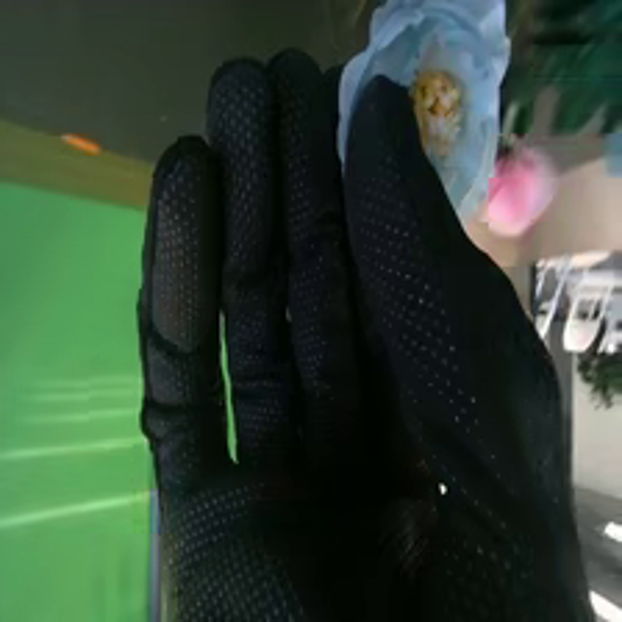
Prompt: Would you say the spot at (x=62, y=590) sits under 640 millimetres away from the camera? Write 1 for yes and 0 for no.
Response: 0

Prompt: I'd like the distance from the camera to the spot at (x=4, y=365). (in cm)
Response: About 93 centimetres from the camera.

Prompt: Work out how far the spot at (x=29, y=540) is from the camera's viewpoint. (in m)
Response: 0.96 metres or so.

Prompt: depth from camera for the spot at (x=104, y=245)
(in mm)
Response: It's about 1056 millimetres away.

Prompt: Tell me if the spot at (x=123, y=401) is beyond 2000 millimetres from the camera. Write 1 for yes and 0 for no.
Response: 0

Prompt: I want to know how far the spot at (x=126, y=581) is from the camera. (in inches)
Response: Around 44 inches.

